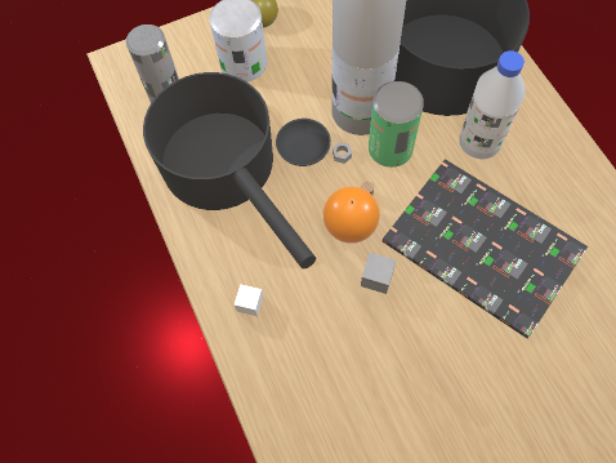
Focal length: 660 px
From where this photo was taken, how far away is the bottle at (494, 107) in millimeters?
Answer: About 848 millimetres.
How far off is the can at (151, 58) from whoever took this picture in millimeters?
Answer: I'd estimate 900 millimetres.
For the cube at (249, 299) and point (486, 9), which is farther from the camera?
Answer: The farther one is point (486, 9).
